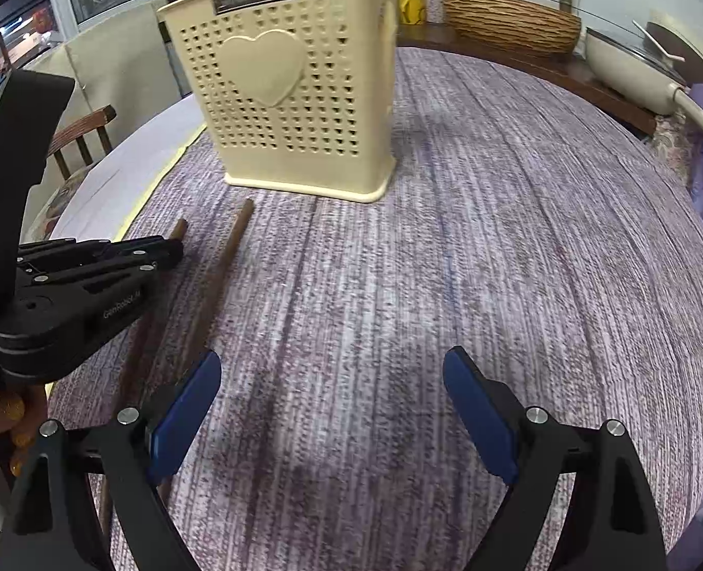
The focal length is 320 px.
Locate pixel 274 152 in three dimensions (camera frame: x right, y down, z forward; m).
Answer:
(-0.052, -0.090, 0.195)

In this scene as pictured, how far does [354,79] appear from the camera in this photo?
0.14m

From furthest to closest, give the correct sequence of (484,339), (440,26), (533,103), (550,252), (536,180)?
(440,26) → (533,103) → (536,180) → (550,252) → (484,339)

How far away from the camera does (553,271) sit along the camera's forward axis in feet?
0.54

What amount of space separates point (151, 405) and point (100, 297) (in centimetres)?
4.8

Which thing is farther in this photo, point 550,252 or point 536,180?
point 536,180

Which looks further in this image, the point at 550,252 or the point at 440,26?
the point at 440,26

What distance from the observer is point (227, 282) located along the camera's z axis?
17.4 cm

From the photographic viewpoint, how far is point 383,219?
0.20 meters

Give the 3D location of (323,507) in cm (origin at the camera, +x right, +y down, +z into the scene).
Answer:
(-1.0, 9.1, 10.5)

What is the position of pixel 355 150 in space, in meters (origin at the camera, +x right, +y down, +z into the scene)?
(0.003, -0.081, 0.177)

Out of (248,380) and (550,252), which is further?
(550,252)

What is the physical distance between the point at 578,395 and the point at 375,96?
0.623 feet

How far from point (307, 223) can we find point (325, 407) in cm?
11.6

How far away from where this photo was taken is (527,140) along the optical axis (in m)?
0.25

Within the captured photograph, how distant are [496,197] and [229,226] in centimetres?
19.1

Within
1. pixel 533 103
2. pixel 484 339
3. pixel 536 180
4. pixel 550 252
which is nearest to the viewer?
pixel 484 339

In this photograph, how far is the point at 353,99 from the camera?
0.15 m

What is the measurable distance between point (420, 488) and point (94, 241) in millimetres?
213

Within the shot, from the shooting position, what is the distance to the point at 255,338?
15.3 centimetres

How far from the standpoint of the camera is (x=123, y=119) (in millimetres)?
647

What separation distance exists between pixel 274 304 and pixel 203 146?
22.3cm

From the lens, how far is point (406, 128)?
0.877 ft
